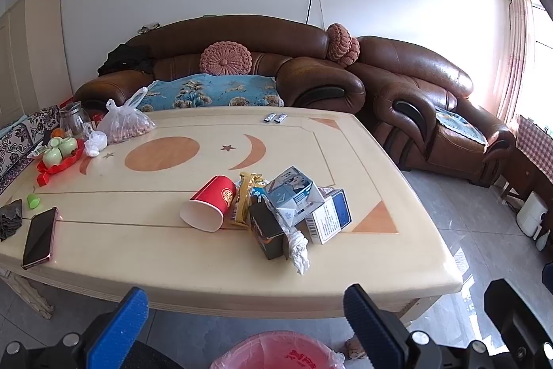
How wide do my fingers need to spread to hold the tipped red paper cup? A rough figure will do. Around 6 cm
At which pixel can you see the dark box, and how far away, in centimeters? [267, 227], 33 cm
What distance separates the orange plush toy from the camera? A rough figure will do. Not visible
